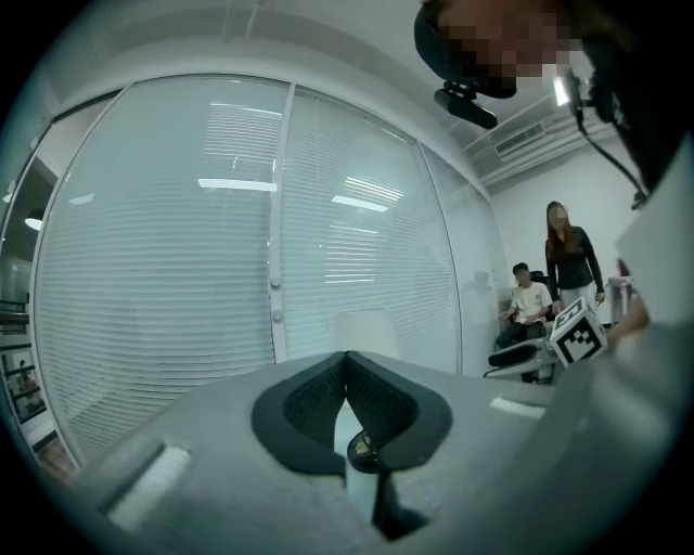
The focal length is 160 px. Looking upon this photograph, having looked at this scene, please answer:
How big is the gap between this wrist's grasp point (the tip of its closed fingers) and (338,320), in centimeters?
19.3

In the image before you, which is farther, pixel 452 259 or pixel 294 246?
pixel 452 259

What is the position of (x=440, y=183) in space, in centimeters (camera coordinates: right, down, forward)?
(77.7, -76.9, 115.8)

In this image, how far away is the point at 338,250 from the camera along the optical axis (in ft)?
1.928

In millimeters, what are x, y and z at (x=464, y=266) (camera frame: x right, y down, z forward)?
(902, -71, 1109)

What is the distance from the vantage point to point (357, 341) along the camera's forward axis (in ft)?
0.878

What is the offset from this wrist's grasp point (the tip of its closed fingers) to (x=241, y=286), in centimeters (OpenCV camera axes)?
(-31.0, -2.1, 30.5)

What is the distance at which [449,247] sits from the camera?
40.13 inches

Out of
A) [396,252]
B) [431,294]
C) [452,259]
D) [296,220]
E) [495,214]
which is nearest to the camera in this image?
[296,220]

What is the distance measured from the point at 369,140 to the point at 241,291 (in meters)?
1.022

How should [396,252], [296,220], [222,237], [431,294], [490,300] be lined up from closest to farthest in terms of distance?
[222,237], [296,220], [396,252], [431,294], [490,300]

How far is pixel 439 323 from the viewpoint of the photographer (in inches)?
33.07

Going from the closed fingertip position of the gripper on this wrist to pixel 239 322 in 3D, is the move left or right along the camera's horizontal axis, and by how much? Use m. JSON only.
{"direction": "left", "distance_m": 0.311}

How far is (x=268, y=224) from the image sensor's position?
473 millimetres

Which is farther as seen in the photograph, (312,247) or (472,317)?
(472,317)

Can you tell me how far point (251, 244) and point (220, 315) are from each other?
22.3 cm

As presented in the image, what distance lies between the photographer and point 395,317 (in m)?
0.676

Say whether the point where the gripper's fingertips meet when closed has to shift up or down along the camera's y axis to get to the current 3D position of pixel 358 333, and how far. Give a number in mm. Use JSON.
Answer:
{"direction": "down", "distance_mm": 47}

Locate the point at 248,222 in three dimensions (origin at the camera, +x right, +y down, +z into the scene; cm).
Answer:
(-30.4, -16.2, 44.5)

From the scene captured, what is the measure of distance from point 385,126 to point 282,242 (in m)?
1.192

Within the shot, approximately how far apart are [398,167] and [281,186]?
2.486 ft

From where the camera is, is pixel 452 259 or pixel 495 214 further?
pixel 495 214

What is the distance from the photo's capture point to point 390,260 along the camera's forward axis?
28.02 inches

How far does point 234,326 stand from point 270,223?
0.323 m

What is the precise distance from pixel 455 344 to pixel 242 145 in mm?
1524

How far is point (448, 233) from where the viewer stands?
1041mm

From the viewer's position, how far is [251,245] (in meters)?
0.442
